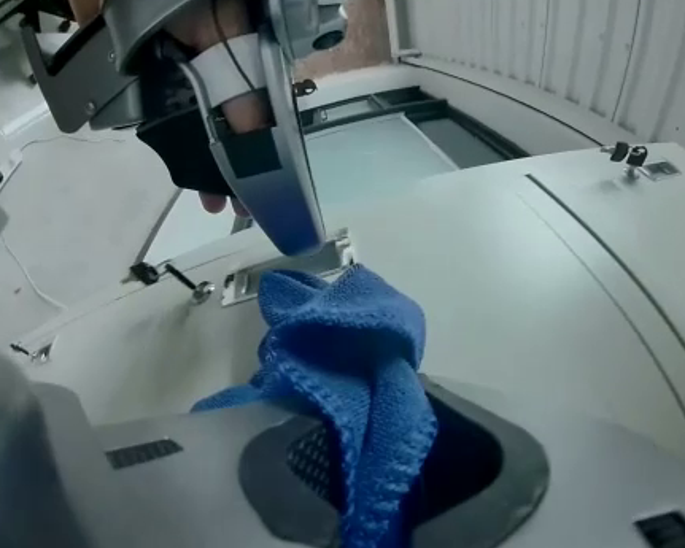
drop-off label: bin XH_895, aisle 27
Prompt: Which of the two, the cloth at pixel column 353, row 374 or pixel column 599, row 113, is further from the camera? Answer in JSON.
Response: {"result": "pixel column 599, row 113"}

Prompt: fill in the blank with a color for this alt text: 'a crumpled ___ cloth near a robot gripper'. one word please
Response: blue

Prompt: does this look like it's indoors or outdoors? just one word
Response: indoors

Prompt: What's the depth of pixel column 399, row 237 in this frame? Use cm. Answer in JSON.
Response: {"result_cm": 17.0}

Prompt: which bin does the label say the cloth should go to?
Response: bin XH_895

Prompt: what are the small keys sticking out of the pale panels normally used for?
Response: they're used to lock and unlock things.

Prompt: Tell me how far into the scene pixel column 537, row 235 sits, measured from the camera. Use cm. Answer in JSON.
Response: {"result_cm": 13.4}

